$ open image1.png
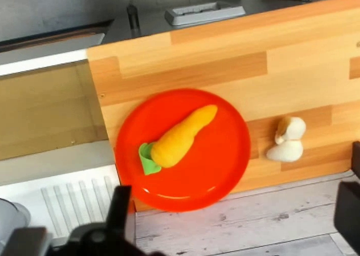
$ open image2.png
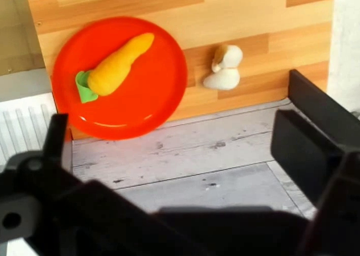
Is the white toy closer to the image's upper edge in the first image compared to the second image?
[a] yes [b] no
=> b
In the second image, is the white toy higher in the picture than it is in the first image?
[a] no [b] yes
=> b
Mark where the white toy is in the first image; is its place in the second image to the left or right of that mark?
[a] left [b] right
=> a
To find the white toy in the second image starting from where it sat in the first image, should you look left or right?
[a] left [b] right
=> a
